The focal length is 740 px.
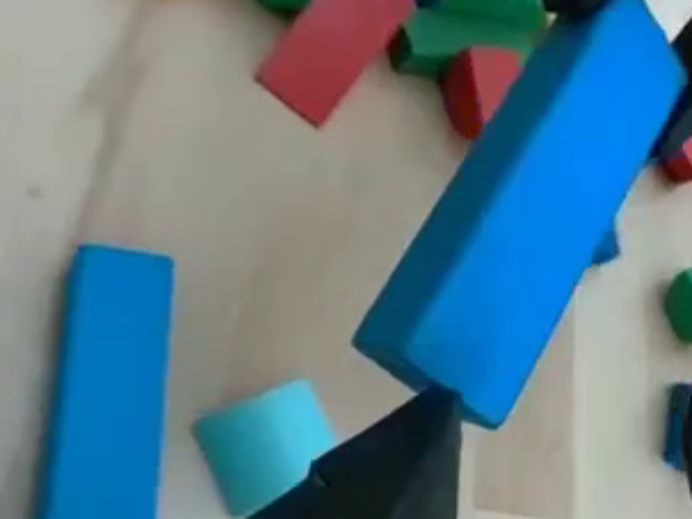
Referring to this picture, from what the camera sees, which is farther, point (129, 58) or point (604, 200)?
point (129, 58)

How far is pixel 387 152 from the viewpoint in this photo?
11.59 inches

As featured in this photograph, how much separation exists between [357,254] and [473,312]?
6.38 inches

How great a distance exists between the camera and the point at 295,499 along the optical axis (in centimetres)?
7.0

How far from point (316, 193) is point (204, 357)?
0.073 metres

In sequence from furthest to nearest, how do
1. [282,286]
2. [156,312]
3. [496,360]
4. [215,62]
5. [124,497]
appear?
1. [215,62]
2. [282,286]
3. [156,312]
4. [124,497]
5. [496,360]

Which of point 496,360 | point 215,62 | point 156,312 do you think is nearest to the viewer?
point 496,360

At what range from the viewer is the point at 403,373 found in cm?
10.9

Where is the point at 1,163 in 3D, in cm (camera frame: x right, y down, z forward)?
(-9.1, -2.6, 22.5)

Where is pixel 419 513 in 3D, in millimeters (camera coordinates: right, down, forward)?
(8, 28, 80)

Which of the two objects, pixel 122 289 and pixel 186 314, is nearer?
pixel 122 289

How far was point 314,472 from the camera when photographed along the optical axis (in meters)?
0.076

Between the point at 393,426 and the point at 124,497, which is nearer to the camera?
the point at 393,426

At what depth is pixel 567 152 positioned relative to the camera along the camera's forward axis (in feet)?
0.380

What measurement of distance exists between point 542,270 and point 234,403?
13.7cm

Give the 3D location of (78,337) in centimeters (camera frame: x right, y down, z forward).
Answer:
(-6.5, 2.0, 20.2)

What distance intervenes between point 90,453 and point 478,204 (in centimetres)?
12.6

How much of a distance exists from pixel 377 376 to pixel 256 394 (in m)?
0.043

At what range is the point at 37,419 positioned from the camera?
204 mm

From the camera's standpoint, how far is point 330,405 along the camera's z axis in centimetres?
24.2

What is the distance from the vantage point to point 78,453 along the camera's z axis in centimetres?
19.2

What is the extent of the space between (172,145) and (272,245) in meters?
0.044

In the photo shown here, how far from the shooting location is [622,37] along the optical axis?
0.399ft
